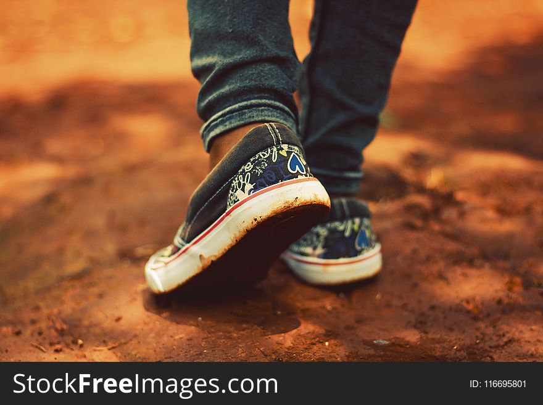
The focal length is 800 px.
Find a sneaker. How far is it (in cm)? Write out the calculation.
Position in the image: (243, 214)
Opposite edges: (154, 291), (302, 155)
Apparent size = √((302 − 154)² + (291 − 155)²) = 201 px
Real size ≈ 19.8 cm
Depth = focal length × real size / apparent size = 800 × 19.8 / 201 = 78.8 cm
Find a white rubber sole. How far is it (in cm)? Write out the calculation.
Position in the image: (232, 231)
Opposite edges: (147, 283), (315, 179)
Apparent size = √((315 − 147)² + (283 − 179)²) = 198 px
Real size ≈ 19.3 cm
Depth = focal length × real size / apparent size = 800 × 19.3 / 198 = 78.0 cm
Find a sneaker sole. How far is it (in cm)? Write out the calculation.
Position in the image: (245, 238)
Opposite edges: (152, 290), (324, 190)
Apparent size = √((324 − 152)² + (290 − 190)²) = 199 px
Real size ≈ 19.7 cm
Depth = focal length × real size / apparent size = 800 × 19.7 / 199 = 79.2 cm
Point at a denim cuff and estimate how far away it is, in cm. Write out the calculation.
Position in the image: (247, 118)
Opposite edges: (200, 130), (289, 109)
Apparent size = √((289 − 200)² + (130 − 109)²) = 91 px
Real size ≈ 9.0 cm
Depth = focal length × real size / apparent size = 800 × 9.0 / 91 = 79.1 cm
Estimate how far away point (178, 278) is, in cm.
86.3
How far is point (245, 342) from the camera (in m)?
0.826
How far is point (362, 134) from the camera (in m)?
0.947
